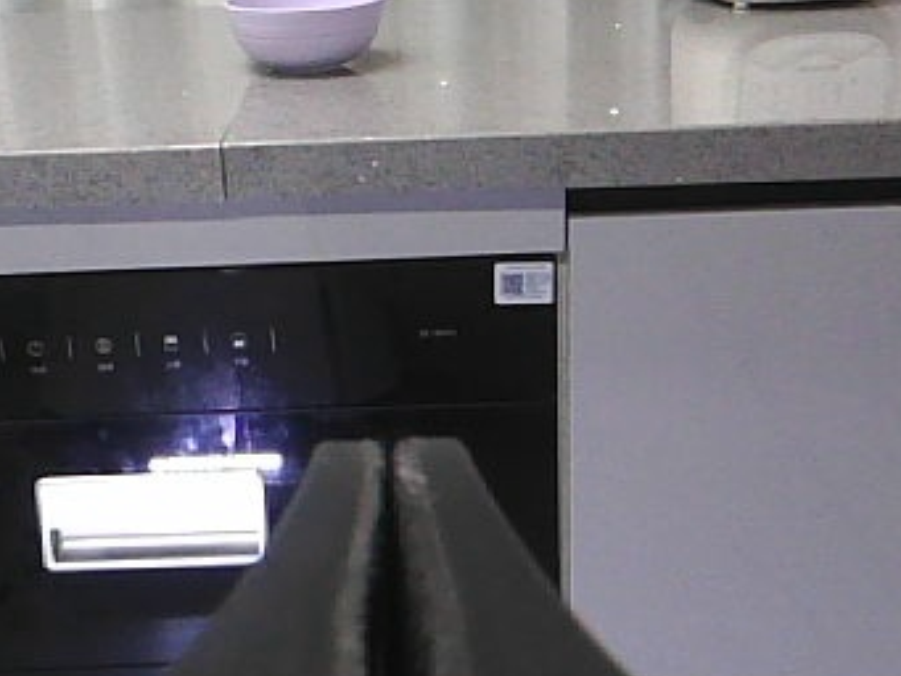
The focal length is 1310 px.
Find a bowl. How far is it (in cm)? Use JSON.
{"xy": [291, 27], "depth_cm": 101.8}
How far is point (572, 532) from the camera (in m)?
0.942
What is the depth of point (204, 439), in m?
0.929
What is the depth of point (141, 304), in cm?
89.8
